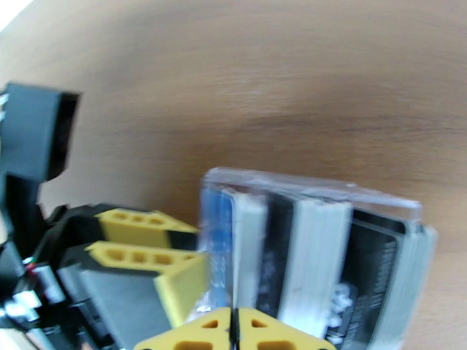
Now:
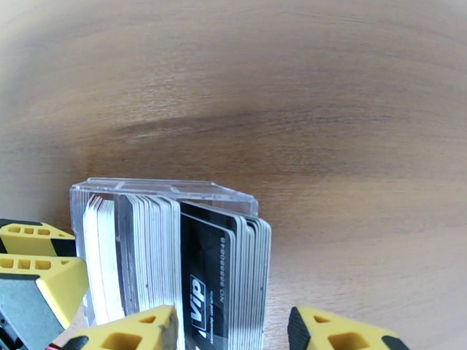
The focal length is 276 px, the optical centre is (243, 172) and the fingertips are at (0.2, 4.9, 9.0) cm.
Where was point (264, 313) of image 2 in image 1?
[407, 320]
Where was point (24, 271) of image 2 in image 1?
[139, 265]
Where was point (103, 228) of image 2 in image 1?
[253, 225]
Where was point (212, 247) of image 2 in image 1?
[372, 251]
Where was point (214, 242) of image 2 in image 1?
[375, 247]
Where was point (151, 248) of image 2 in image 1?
[309, 250]
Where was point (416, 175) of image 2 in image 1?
out of view
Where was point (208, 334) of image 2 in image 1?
[344, 339]
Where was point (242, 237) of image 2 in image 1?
[411, 244]
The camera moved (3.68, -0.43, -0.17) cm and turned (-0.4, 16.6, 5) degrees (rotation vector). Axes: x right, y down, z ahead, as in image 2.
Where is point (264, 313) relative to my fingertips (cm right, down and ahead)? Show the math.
Same point in image 1: (407, 320)
Lens distortion: too large to triangulate
Depth by eye ≈ 10.4 cm
Right of the camera ≈ 0.9 cm
Down from the camera ≈ 5.9 cm
From the fingertips = (right, down, depth) - fingertips = (0.9, 5.9, 10.4) - (0.2, 4.9, 9.0) = (0.7, 1.0, 1.4) cm
Would the fingertips close on that exact spot? maybe
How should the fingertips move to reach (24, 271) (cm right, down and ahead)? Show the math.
Same point in image 1: (139, 265)
Lens distortion: too large to triangulate
Depth by eye ≈ 9.3 cm
Right of the camera ≈ -11.0 cm
Down from the camera ≈ 4.9 cm
From the fingertips = (right, down, depth) - fingertips = (-11.0, 4.9, 9.3) - (0.2, 4.9, 9.0) = (-11.2, 0.0, 0.3) cm
Would the fingertips close on that exact spot? no
